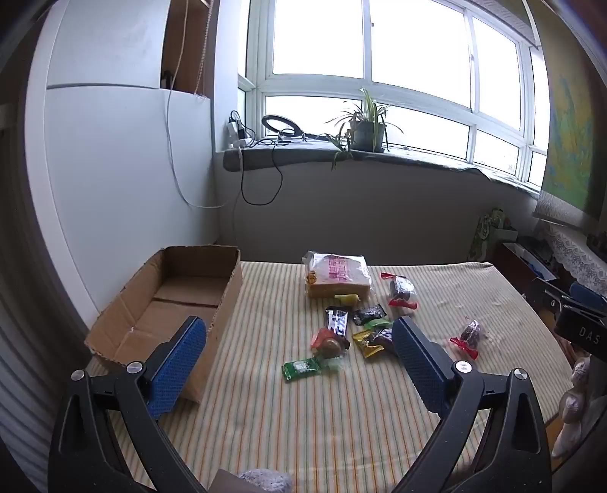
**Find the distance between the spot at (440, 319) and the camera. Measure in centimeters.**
Close to 32.1 centimeters.

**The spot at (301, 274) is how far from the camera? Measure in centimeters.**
The spot at (301, 274) sits about 43.0 centimeters away.

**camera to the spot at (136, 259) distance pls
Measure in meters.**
0.374 meters.

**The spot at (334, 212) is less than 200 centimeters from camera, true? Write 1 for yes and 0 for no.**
1

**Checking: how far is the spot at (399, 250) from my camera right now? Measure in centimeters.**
Around 86.2 centimeters.

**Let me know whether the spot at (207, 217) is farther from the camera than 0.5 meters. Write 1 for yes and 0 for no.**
1

